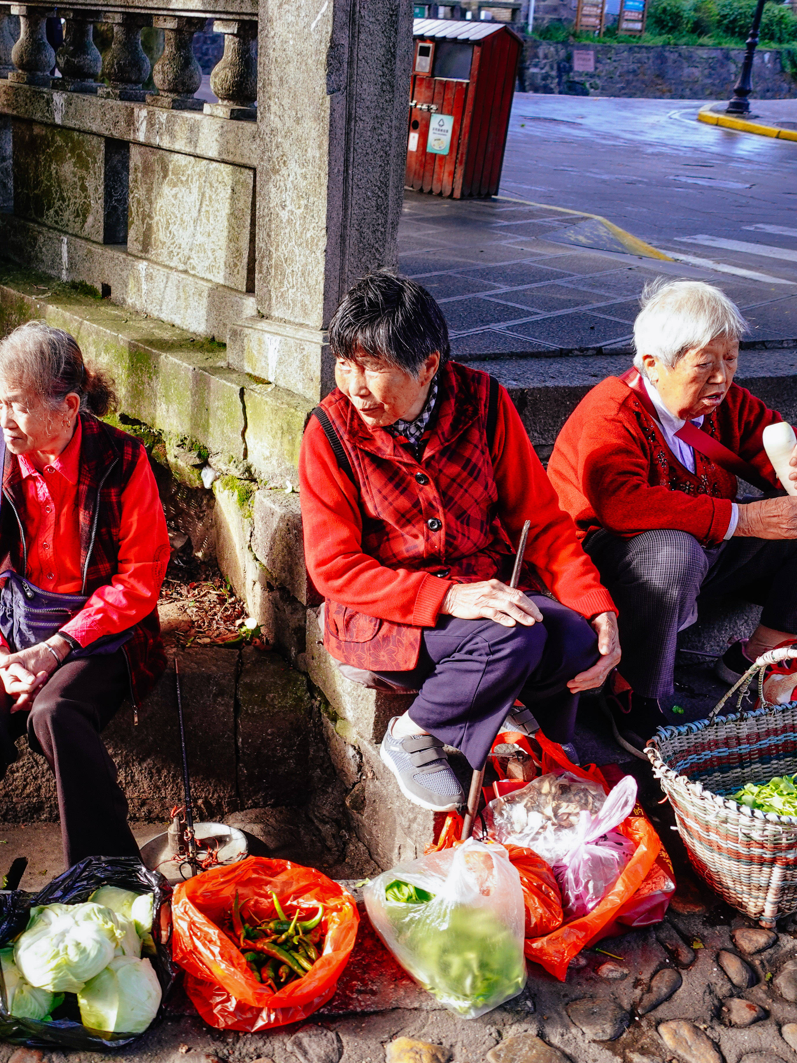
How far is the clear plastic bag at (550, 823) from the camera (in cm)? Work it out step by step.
Edge pixels: (491, 801), (587, 840)
Real size ≈ 28.8 cm
Size in the image = √((587 − 491)² + (840 − 801)²) = 104 px
Focal length ≈ 1100 px
Depth = focal length × real size / size in the image = 1100 × 28.8 / 104 = 304.6 cm
